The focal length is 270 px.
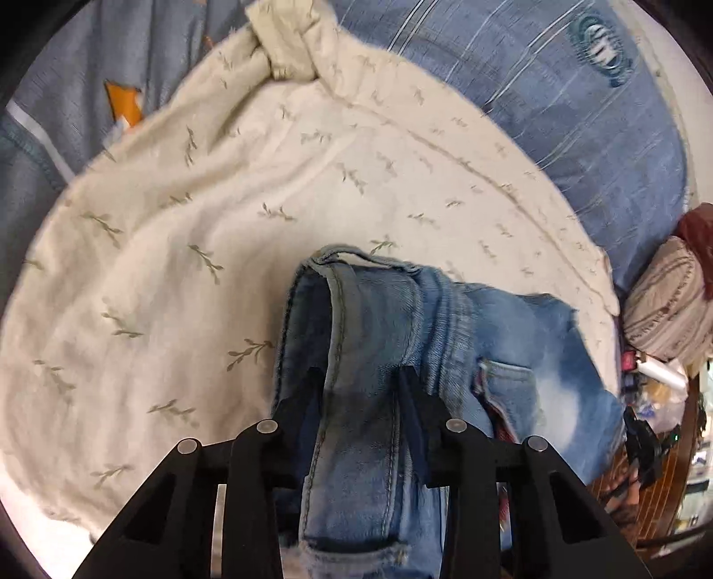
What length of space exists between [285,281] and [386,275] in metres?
0.06

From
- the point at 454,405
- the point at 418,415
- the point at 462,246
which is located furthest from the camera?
the point at 462,246

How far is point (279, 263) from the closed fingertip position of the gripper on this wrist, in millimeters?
76

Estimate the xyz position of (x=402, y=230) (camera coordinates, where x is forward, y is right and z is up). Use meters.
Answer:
(0.194, 0.032, 0.048)

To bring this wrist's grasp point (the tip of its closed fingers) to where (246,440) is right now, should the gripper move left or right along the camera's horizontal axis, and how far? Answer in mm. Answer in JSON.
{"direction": "left", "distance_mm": 31}

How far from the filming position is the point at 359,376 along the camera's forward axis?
10.2cm

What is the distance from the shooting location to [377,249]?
0.18 m

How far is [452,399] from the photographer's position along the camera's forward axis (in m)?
0.11

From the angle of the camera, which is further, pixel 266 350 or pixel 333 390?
pixel 266 350

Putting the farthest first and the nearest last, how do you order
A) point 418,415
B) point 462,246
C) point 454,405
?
point 462,246 → point 454,405 → point 418,415

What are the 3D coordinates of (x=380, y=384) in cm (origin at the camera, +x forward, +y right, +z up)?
(10.4, 0.9, -3.4)

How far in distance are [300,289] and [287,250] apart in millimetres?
47

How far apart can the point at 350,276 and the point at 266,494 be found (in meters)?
0.09

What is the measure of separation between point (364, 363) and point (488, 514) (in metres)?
0.07

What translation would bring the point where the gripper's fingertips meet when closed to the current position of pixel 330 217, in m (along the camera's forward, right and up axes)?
(0.046, -0.018, 0.087)

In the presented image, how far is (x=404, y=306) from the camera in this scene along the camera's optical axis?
0.12m

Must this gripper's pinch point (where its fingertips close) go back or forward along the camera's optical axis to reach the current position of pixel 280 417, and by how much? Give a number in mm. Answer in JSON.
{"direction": "back", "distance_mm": 55}

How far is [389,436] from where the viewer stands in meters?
0.10

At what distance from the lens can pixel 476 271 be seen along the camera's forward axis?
0.692 ft

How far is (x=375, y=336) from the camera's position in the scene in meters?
0.11

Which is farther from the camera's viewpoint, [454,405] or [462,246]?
[462,246]

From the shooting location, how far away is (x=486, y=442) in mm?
63

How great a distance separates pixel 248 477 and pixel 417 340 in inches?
3.40

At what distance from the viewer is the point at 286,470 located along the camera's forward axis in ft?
0.20

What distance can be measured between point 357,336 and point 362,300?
1.5cm

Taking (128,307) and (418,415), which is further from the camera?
(128,307)

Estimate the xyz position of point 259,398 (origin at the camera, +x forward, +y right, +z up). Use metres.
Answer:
(0.134, -0.053, -0.054)
